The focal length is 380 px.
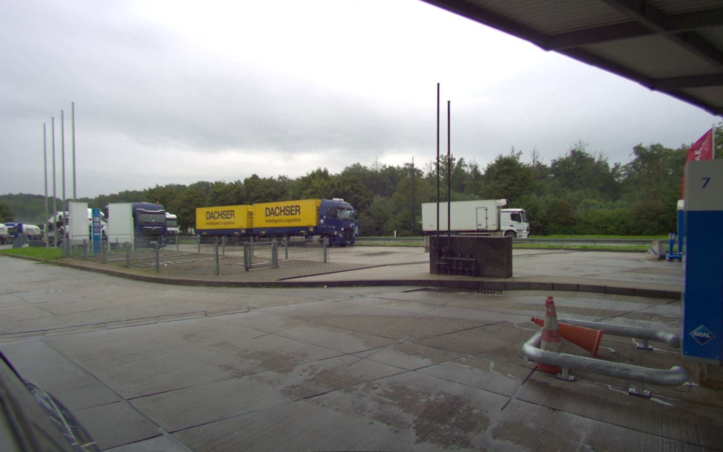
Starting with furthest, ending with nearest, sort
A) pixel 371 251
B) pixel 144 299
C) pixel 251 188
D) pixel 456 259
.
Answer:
pixel 251 188
pixel 371 251
pixel 456 259
pixel 144 299

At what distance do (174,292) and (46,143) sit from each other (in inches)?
1174

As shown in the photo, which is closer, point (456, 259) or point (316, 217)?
point (456, 259)

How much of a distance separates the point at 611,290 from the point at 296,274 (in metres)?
7.95

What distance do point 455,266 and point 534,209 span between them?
3456cm

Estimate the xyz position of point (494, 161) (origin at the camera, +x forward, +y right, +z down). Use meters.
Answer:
(46.23, 17.09, -7.57)

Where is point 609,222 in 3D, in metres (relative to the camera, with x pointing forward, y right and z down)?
(38.52, 26.02, -0.26)

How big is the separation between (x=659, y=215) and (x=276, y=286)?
131 feet

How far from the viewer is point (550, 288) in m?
8.64

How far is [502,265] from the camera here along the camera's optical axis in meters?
9.55

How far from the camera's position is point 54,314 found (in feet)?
22.5

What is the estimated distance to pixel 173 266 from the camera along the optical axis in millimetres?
14140

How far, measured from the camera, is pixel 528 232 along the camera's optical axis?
3464cm

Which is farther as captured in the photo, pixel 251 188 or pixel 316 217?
pixel 251 188

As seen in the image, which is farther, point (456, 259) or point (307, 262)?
point (307, 262)

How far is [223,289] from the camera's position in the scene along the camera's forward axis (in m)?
9.65

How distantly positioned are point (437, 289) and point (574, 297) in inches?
116

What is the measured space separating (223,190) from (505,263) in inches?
2340

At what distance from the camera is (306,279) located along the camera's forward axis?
998 centimetres

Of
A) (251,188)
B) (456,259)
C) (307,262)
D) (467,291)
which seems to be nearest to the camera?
(467,291)

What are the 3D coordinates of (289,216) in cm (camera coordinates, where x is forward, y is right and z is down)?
(3328, -592, -70)

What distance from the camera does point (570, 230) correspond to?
133 feet

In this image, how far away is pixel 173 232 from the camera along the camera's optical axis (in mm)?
46354
